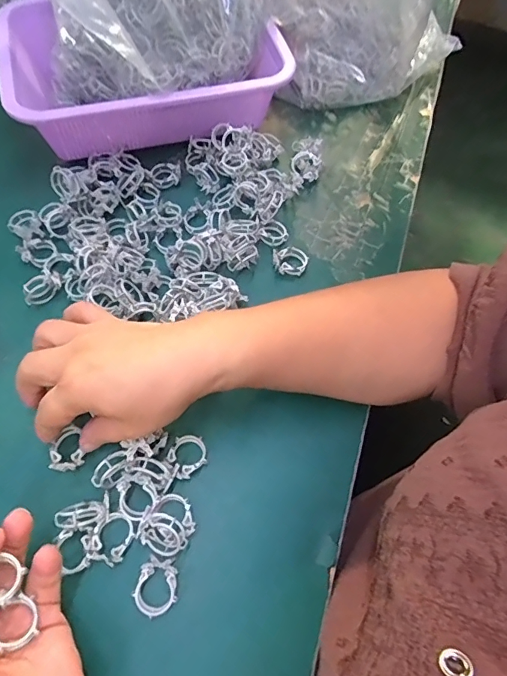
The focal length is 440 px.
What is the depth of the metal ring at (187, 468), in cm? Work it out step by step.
Edge pixels: (186, 434), (186, 479)
Physical size ≈ 3.1 cm
Apparent size = 479 − 434 = 45 px
Depth = focal length × physical size ÷ apparent size = 440 × 3.1 ÷ 45 = 30.3 cm
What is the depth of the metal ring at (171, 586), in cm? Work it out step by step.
Edge pixels: (153, 555), (153, 618)
Physical size ≈ 3.8 cm
Apparent size = 618 − 555 = 63 px
Depth = focal length × physical size ÷ apparent size = 440 × 3.8 ÷ 63 = 26.5 cm
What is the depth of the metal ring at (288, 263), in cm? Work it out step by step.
Edge pixels: (272, 261), (308, 261)
Physical size ≈ 3.2 cm
Apparent size = 308 − 272 = 36 px
Depth = focal length × physical size ÷ apparent size = 440 × 3.2 ÷ 36 = 39.1 cm
